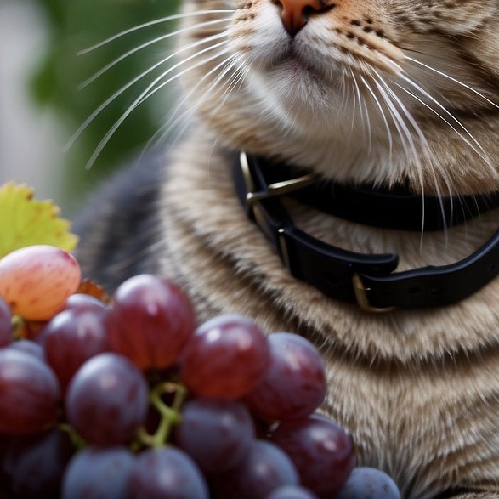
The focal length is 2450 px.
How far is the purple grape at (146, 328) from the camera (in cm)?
54.7
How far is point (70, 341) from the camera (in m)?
0.55
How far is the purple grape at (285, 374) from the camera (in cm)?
55.5
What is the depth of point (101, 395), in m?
0.53
